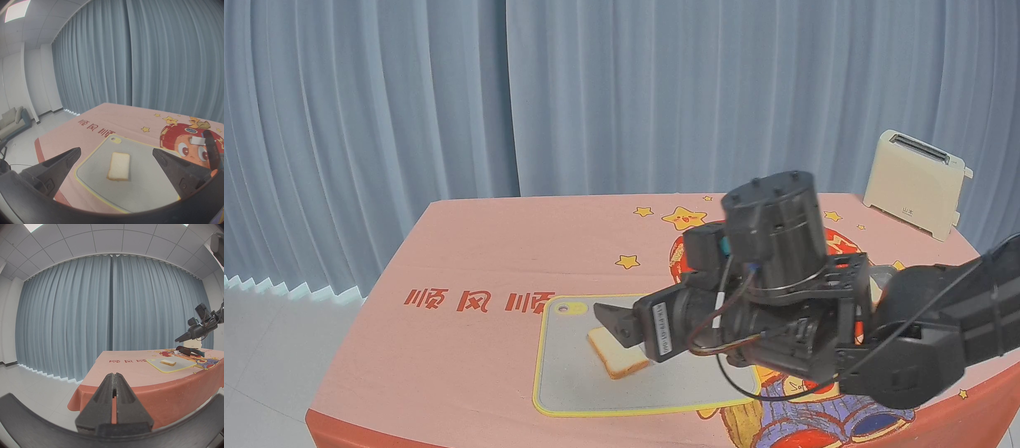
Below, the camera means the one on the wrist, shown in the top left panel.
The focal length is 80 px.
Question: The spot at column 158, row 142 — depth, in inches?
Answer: 8.8 inches

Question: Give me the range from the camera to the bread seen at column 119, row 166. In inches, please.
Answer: 6.6 inches

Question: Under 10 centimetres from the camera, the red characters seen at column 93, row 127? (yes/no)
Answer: No

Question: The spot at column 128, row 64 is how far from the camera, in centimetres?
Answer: 86.4 centimetres

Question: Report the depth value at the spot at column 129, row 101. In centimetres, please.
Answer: 107.8 centimetres

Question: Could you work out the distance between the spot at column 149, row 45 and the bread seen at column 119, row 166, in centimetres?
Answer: 106.9 centimetres

